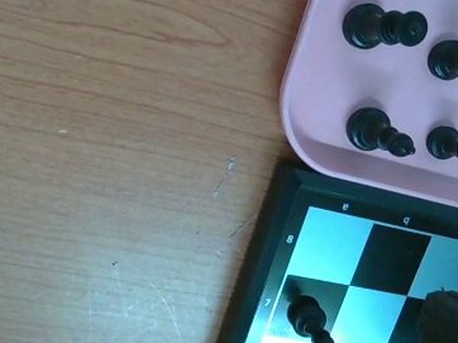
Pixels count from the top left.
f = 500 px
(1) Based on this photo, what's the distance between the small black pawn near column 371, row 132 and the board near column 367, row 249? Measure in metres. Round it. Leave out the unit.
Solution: 0.05
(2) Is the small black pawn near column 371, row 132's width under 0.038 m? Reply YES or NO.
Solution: YES
